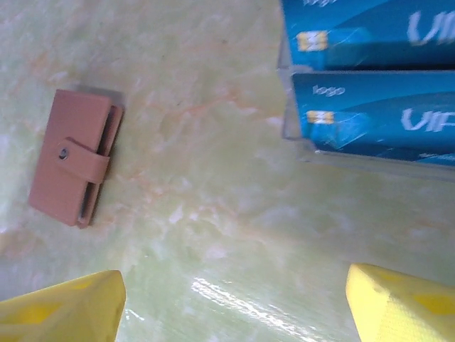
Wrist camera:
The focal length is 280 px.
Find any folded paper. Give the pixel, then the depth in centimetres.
Not in frame
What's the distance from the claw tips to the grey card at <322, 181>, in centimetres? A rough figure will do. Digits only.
Not in view
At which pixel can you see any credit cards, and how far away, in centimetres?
<377, 114>, 11 cm
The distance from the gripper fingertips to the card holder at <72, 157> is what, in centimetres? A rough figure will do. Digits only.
19
